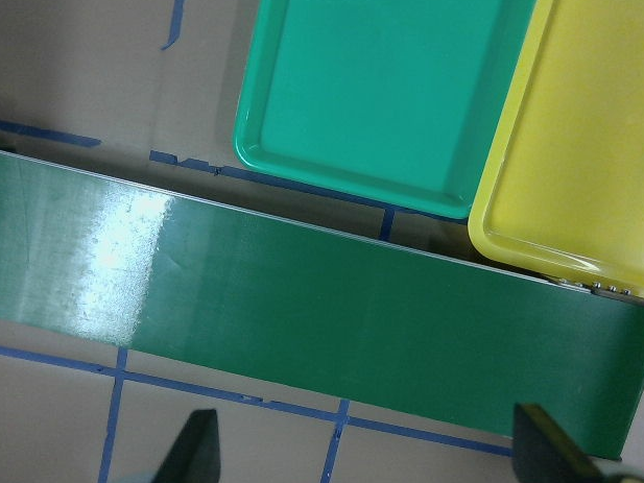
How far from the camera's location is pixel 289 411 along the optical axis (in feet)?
1.734

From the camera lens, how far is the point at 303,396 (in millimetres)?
525

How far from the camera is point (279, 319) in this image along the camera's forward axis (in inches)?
17.29

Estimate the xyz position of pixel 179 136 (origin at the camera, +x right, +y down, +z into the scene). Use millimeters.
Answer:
(-143, -105, 488)

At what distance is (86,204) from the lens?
42.9 cm

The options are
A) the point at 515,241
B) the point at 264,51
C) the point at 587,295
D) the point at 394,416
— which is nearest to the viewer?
the point at 587,295

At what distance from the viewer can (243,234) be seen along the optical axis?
0.429 meters

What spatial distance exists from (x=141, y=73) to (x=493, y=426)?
1.566 ft

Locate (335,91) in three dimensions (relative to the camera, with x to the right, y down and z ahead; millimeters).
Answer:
(13, -147, 475)

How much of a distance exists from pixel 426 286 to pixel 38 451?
0.472m

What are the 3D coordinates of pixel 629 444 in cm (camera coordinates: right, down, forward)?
(33.7, 22.3, 52.4)

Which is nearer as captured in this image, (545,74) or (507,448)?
(545,74)

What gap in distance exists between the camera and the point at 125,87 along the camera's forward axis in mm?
482

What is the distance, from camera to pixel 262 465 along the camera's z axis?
54.0 cm

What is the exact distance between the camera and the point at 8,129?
49.1 centimetres

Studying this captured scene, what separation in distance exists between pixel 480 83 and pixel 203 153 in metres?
0.282

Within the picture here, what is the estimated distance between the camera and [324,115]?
0.479m

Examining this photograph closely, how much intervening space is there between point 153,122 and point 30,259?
0.171 metres

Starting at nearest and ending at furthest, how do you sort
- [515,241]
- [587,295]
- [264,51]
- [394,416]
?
[587,295] → [264,51] → [515,241] → [394,416]

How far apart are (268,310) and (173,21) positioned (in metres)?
0.293

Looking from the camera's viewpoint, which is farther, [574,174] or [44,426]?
[44,426]

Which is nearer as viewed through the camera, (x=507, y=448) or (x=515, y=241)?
(x=515, y=241)

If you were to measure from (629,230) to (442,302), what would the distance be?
0.726 feet
